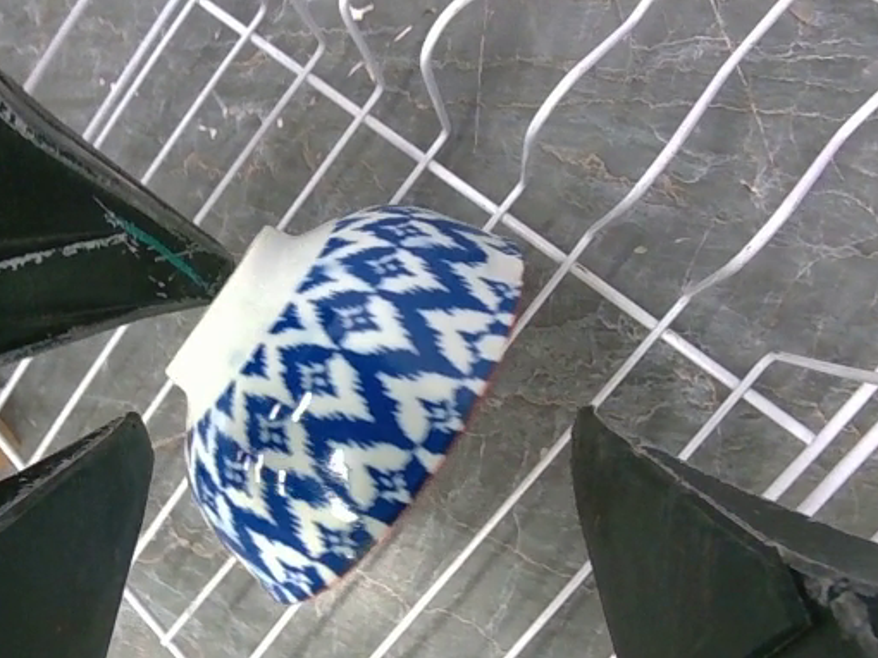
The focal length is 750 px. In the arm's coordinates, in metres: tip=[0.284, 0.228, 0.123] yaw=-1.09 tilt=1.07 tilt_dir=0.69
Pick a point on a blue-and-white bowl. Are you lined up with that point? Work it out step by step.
Blue-and-white bowl: at (341, 352)
Where the gripper would land if it went straight down: (362, 430)
Gap right in the image ≈ -0.006 m
Gap up in the image ≈ 0.017 m
Image right, in the arm's axes = (cos(yaw), sin(yaw)) = (cos(-1.09), sin(-1.09)) = (0.462, -0.887)
Image up, in the arm's axes = (-sin(yaw), cos(yaw)) = (0.887, 0.462)
Move = gap right · image right + gap up · image up = -0.006 · (0.462, -0.887) + 0.017 · (0.887, 0.462) = (0.012, 0.013) m
New position = tip + move = (0.284, 0.228) + (0.012, 0.013) = (0.296, 0.241) m
Distance to move = √(0.012² + 0.013²) = 0.018 m
Lined up (within 0.02 m)? 0.018 < 0.02, so yes
